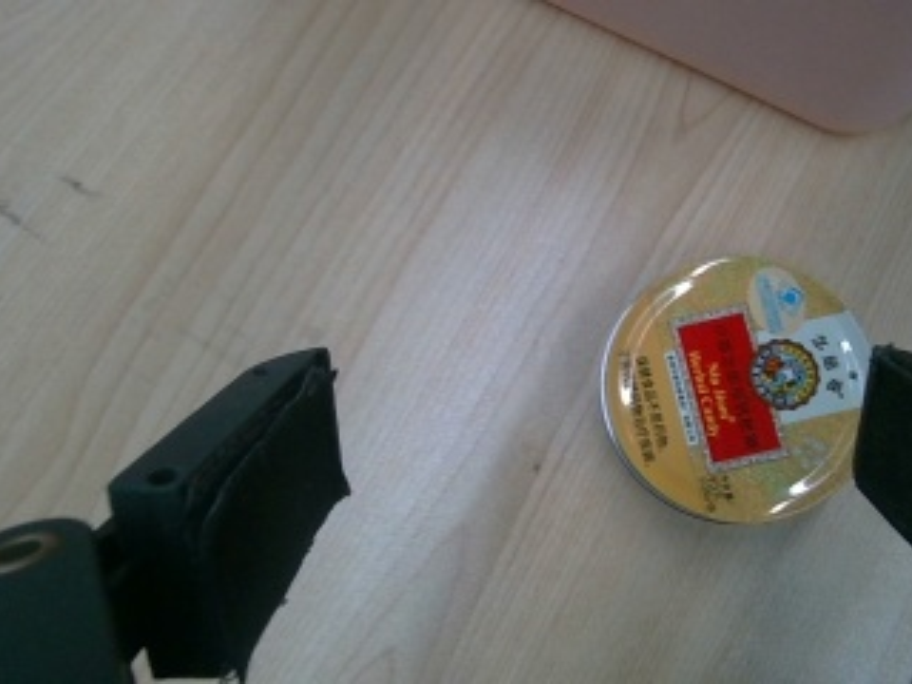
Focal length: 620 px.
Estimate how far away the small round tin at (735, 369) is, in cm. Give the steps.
Physical size ≈ 6.7 cm
Edge pixels: (735, 260), (735, 520)
Size in the image = 520 − 260 = 260 px
Distance = focal length × physical size ÷ size in the image = 620 × 6.7 ÷ 260 = 16.0 cm
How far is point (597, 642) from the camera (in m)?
0.17
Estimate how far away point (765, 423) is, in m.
0.16
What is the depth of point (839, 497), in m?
0.18
